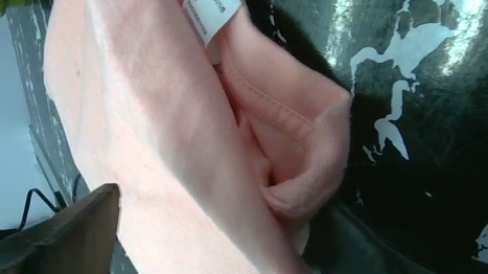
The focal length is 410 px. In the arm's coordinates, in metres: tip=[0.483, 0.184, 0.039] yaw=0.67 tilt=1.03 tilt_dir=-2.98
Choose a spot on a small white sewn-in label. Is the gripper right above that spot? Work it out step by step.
Small white sewn-in label: pixel (210, 5)
Where the gripper would land: (280, 164)
Offset right in the image ~ -0.028 m
Offset up in the image ~ 0.059 m
Image right, in the arm's axes = (cos(yaw), sin(yaw)) = (cos(0.67), sin(0.67)) = (0.784, 0.621)
Image up, in the arm's axes = (-sin(yaw), cos(yaw)) = (-0.621, 0.784)
Move = offset right * image right + offset up * image up = -0.028 * (0.784, 0.621) + 0.059 * (-0.621, 0.784) = (-0.059, 0.029) m
Target = tip + move = (0.483, 0.184) + (-0.059, 0.029) = (0.424, 0.213) m
Length of the move = sqrt((-0.059)**2 + 0.029**2) = 0.066 m
Lined up (within 0.02 m)? 0.066 >= 0.02, so no
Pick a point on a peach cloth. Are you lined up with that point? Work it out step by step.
Peach cloth: pixel (225, 155)
Where the gripper would land: (280, 164)
Offset right in the image ~ 0.010 m (measured parallel to the ground, though from here the point appears left of the landing spot)
Offset up in the image ~ 0.019 m
Image right, in the arm's axes = (cos(yaw), sin(yaw)) = (cos(0.67), sin(0.67)) = (0.784, 0.621)
Image up, in the arm's axes = (-sin(yaw), cos(yaw)) = (-0.621, 0.784)
Move = offset right * image right + offset up * image up = 0.010 * (0.784, 0.621) + 0.019 * (-0.621, 0.784) = (-0.004, 0.021) m
Target = tip + move = (0.483, 0.184) + (-0.004, 0.021) = (0.479, 0.205) m
Length of the move = sqrt((-0.004)**2 + 0.021**2) = 0.021 m
Lined up (within 0.02 m)? 0.021 >= 0.02, so no
